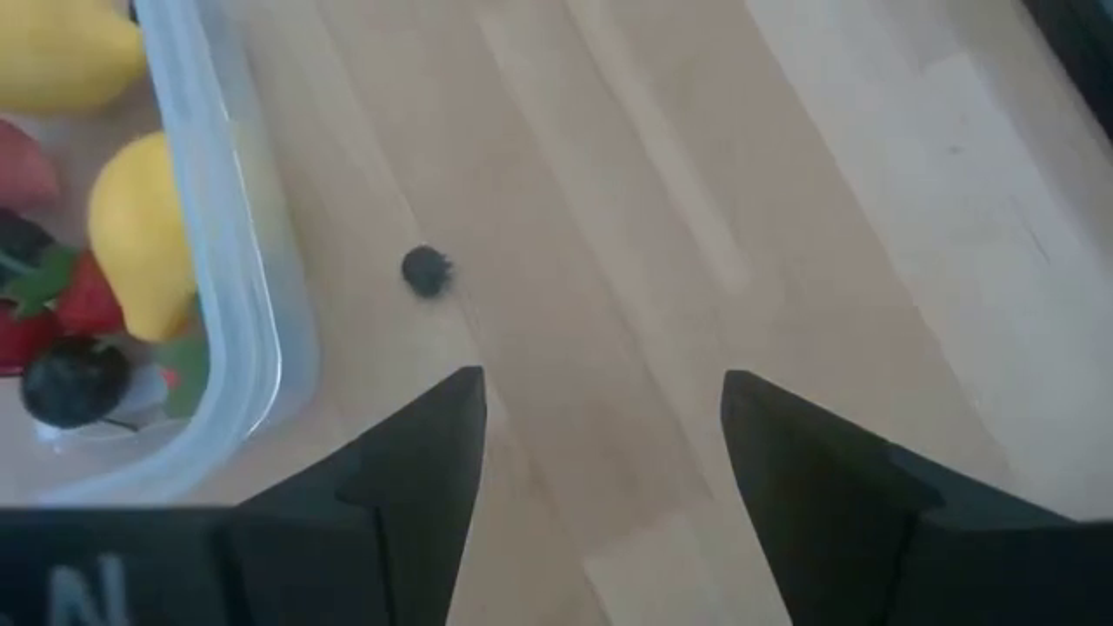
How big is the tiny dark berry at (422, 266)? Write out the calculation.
True size ≈ 1.7 cm
Endpoints: (411, 251), (444, 293)
Apparent size = sqrt((444 - 411)^2 + (293 - 251)^2) = 53 px
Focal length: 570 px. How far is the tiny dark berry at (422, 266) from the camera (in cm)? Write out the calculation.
Depth = focal length * true size / apparent size = 570 * 1.7 / 53 = 18.3 cm
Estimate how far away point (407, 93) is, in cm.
20.2
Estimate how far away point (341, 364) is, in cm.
18.2
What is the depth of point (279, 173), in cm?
19.4
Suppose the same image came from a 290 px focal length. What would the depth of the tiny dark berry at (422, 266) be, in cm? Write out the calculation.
Depth = focal length * true size / apparent size = 290 * 1.7 / 53 = 9.3 cm
